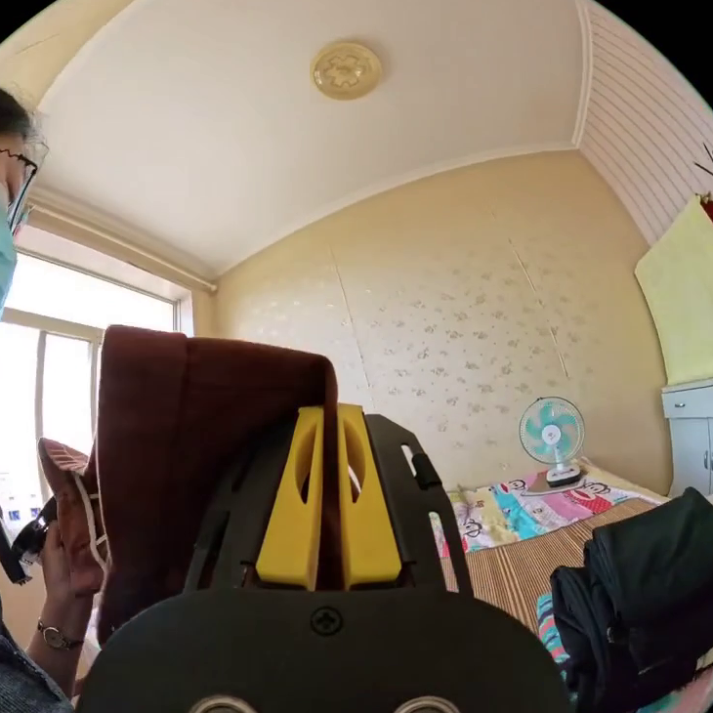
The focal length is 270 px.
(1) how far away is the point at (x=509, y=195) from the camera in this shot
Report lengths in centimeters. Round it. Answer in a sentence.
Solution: The point at (x=509, y=195) appears at a camera distance of 166 cm.
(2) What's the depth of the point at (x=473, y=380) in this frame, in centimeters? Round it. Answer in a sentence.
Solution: Relative to the camera, the point at (x=473, y=380) sits at a depth of 154 cm.
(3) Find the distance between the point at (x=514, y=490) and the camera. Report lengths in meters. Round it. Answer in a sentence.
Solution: The depth of the point at (x=514, y=490) is 1.17 m.
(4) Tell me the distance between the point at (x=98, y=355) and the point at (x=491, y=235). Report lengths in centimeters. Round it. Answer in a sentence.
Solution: The straight-line distance between the point at (x=98, y=355) and the point at (x=491, y=235) is 271 cm.
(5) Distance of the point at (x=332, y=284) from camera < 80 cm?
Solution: No.
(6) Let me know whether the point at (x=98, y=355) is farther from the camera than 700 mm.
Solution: Yes.
